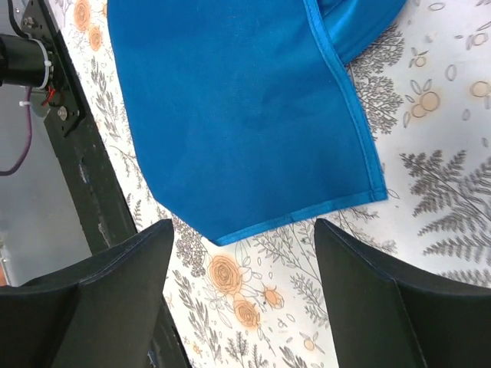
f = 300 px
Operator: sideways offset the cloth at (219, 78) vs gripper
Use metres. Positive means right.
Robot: -0.020
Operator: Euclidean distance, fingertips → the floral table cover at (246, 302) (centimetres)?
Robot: 16.4
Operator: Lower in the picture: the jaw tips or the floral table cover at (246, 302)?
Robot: the floral table cover at (246, 302)
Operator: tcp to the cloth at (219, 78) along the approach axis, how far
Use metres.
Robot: 0.132
